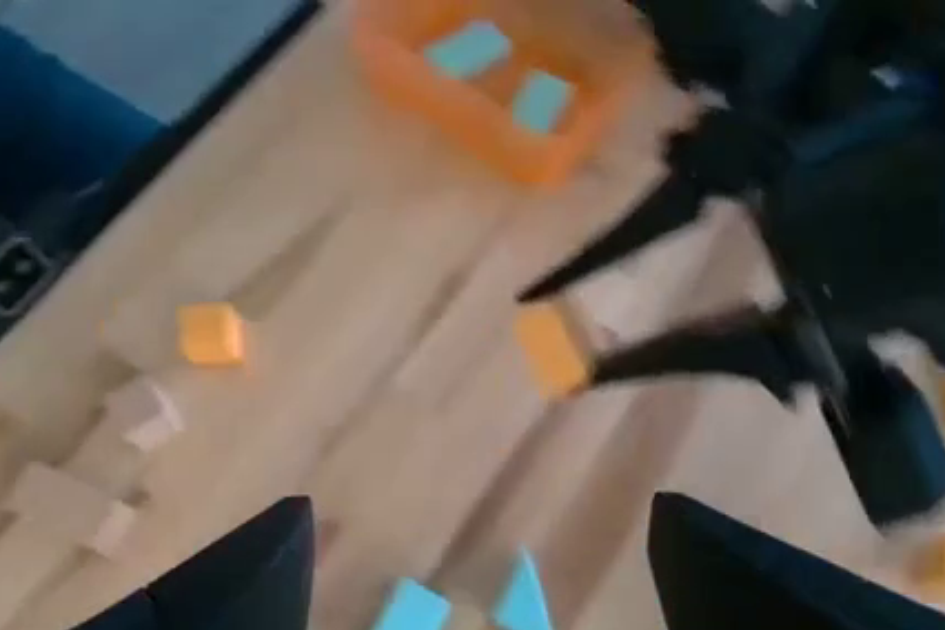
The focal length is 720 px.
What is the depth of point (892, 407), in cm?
22.4
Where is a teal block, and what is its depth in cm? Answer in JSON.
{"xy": [413, 620], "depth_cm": 38.8}
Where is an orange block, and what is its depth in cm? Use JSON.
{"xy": [211, 322], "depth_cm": 44.3}
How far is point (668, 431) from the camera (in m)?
0.456
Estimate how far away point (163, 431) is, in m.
0.439
